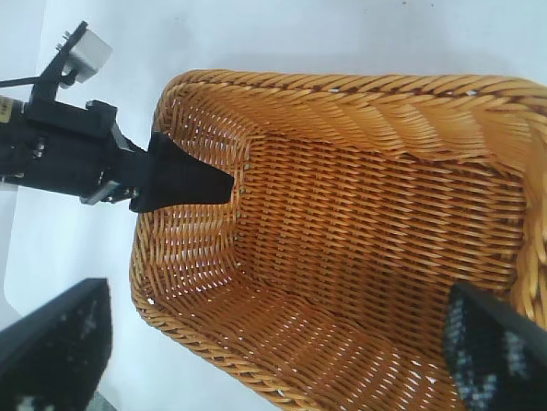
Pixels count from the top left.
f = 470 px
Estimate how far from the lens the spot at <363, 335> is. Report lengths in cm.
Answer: 31.8
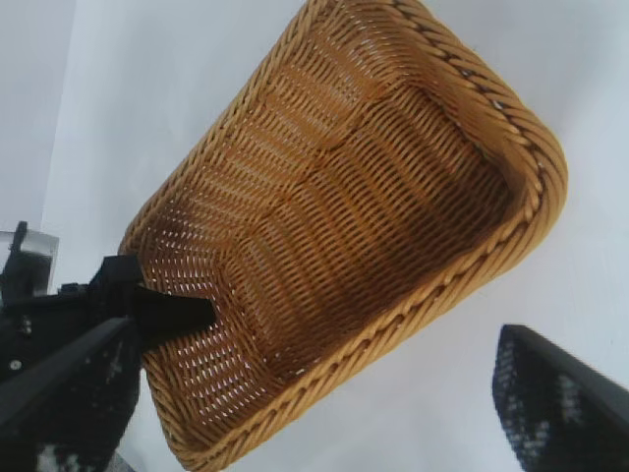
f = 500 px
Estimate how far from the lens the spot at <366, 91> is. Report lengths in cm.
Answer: 34.2
